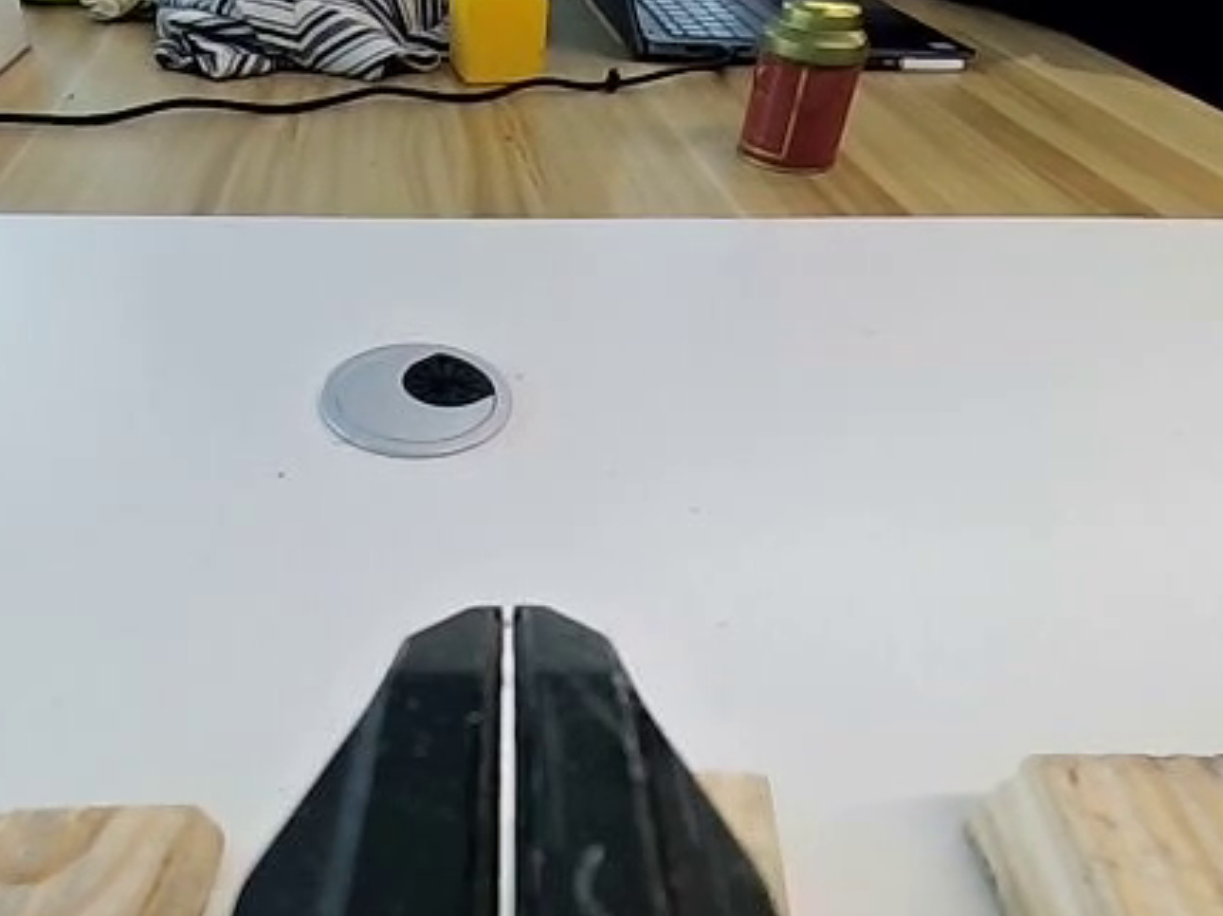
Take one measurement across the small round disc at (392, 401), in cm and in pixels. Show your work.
True size: about 6.0 cm
Opposite edges: (322, 401), (510, 401)
Size in the image = 510 - 322 = 188 px
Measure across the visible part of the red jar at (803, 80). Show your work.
True size: about 4.9 cm
Opposite edges: (758, 67), (851, 95)
Size in the image = sqrt((851 - 758)^2 + (95 - 67)^2) = 97 px
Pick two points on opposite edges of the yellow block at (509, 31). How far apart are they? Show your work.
True size: about 5.8 cm
Opposite edges: (450, 31), (544, 31)
Size in the image = 544 - 450 = 94 px
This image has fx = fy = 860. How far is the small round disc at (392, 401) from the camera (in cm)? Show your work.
Distance from the camera = focal length * true size / size in the image = 860 * 6.0 / 188 = 27.4 cm
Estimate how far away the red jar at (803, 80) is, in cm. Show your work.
Distance from the camera = focal length * true size / size in the image = 860 * 4.9 / 97 = 43.4 cm
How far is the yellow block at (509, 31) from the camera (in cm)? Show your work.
Distance from the camera = focal length * true size / size in the image = 860 * 5.8 / 94 = 53.1 cm
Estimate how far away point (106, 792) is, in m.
0.17
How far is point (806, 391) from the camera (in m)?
0.29
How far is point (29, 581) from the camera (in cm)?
21.4
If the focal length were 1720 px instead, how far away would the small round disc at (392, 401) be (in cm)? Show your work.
Distance from the camera = focal length * true size / size in the image = 1720 * 6.0 / 188 = 54.9 cm
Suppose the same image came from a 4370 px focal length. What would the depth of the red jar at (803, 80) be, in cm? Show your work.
Distance from the camera = focal length * true size / size in the image = 4370 * 4.9 / 97 = 220.8 cm
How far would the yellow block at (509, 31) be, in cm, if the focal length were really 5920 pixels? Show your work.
Distance from the camera = focal length * true size / size in the image = 5920 * 5.8 / 94 = 365.3 cm
